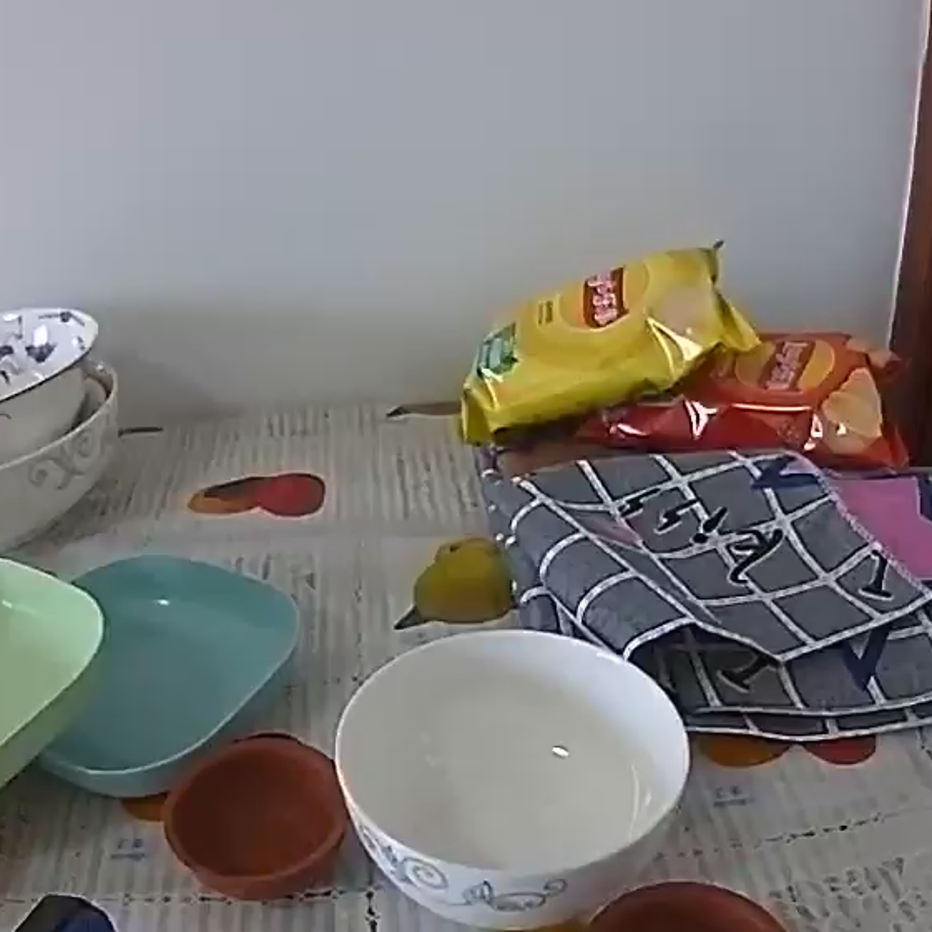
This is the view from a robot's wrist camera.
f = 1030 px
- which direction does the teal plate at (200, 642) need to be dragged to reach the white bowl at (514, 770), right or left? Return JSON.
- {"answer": "right"}
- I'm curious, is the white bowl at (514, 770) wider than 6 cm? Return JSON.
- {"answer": true}
